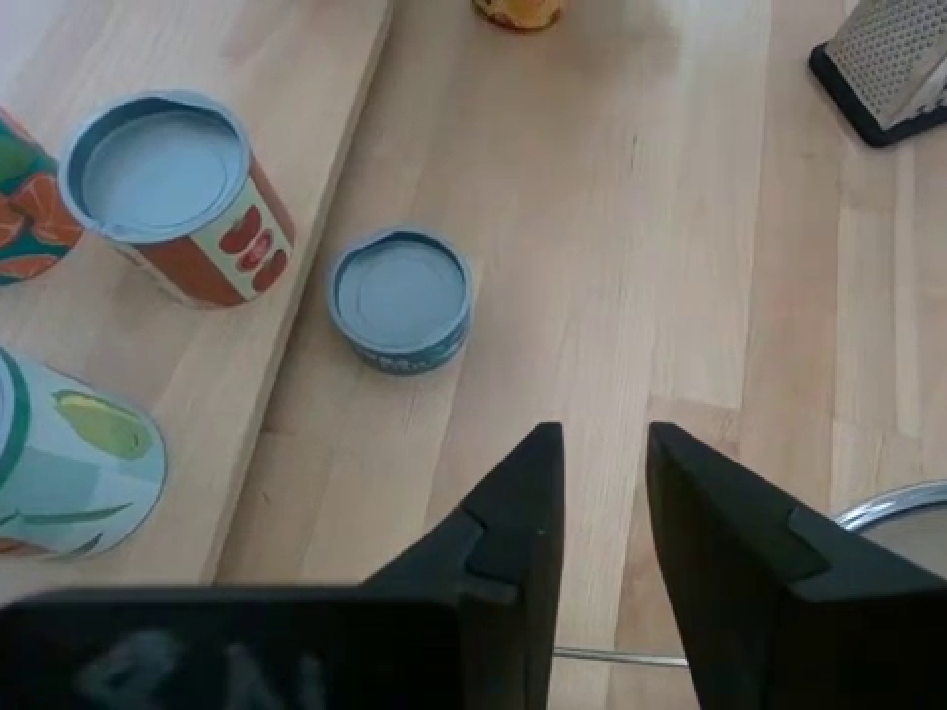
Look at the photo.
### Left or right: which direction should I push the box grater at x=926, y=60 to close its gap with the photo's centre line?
left

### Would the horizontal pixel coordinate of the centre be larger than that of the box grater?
no

